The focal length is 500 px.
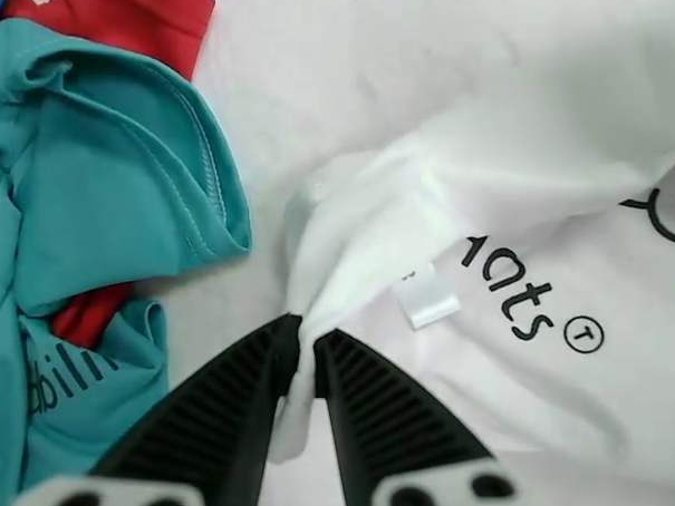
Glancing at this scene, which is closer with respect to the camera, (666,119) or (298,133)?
(666,119)

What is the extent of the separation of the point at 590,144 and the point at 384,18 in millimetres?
89

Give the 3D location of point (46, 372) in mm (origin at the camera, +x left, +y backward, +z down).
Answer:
(104, -179, 43)

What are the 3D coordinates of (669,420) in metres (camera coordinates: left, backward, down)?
(-0.111, -0.169, 0.056)

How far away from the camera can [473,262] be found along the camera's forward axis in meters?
0.180

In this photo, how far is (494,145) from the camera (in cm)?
16.9

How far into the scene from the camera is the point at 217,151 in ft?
0.633

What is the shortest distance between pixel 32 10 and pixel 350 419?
8.22 inches

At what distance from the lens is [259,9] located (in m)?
0.206

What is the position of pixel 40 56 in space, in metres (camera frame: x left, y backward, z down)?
(0.091, -0.153, -0.060)

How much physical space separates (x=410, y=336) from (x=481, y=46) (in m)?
0.109

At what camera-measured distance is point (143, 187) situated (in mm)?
190

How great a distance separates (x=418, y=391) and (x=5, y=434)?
159mm

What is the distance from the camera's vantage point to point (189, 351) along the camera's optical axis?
20.6 centimetres

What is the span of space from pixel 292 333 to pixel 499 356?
0.295 feet

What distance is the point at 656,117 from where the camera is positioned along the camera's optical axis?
0.167 m

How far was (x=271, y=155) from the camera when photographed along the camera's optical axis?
20.3cm

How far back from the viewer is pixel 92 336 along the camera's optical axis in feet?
0.639

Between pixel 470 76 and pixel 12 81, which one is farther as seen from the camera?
pixel 470 76

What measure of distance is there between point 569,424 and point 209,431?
13.6 centimetres
